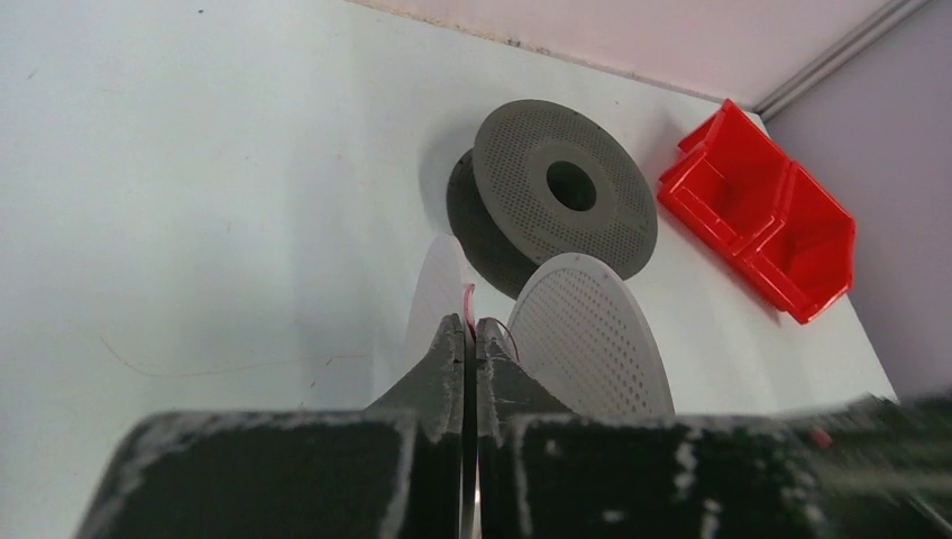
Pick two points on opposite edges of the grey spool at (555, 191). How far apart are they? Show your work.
Physical size ≈ 20.5 cm
Edge pixels: (448, 210), (644, 177)
Apparent size = √((644 - 448)² + (210 - 177)²) = 199 px
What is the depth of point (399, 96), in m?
0.492
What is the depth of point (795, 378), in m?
0.571
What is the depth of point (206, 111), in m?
0.394
